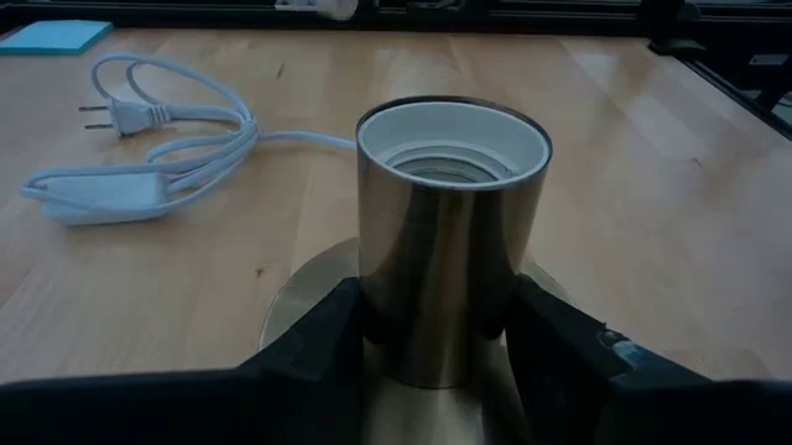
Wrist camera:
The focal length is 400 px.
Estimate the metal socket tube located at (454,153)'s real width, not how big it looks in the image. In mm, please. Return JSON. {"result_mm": 34}
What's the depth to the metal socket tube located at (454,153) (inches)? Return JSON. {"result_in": 3.6}
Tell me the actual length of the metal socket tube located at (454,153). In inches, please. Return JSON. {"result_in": 2.7}
